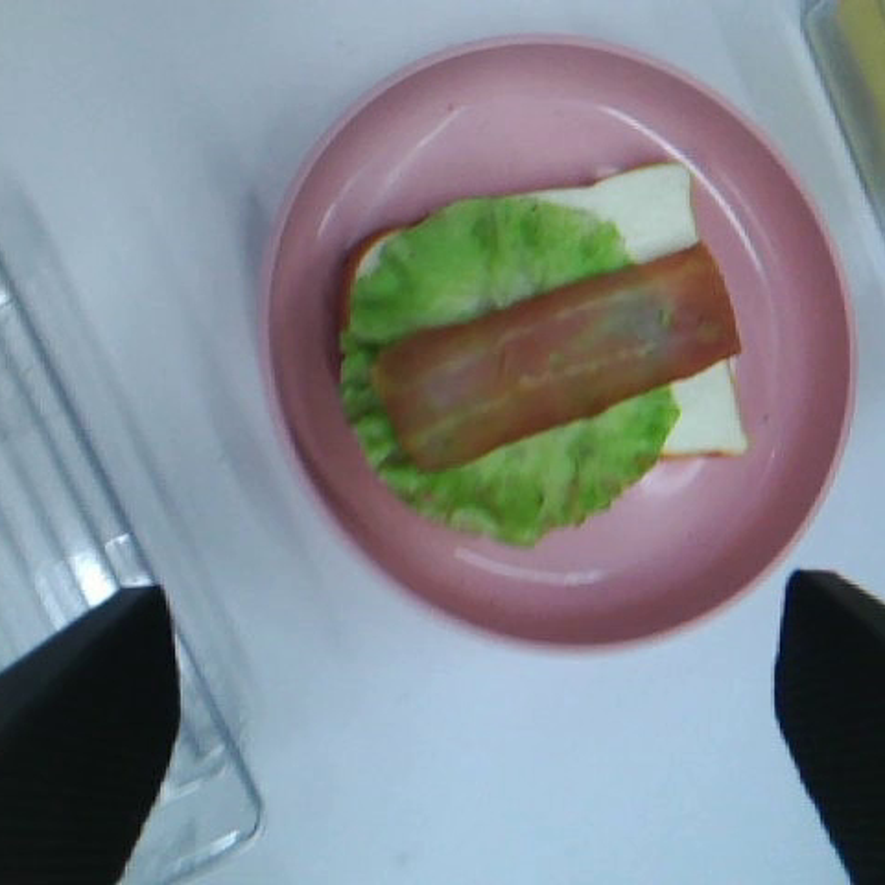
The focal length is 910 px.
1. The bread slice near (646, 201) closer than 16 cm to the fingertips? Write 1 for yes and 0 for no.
0
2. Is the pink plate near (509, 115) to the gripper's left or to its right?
right
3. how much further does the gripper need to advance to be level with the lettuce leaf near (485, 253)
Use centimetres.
19.3
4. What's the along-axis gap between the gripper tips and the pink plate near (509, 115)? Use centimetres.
23.3
